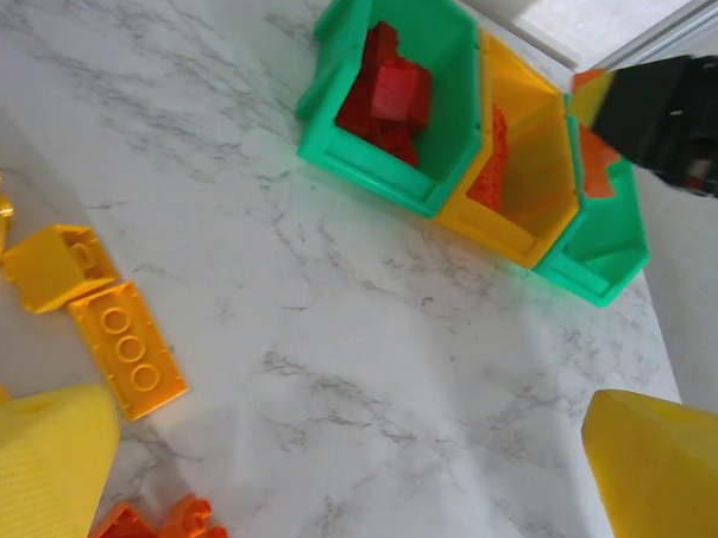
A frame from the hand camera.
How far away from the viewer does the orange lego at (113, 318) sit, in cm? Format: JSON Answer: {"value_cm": 23.1}
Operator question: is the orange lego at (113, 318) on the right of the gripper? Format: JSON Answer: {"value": false}
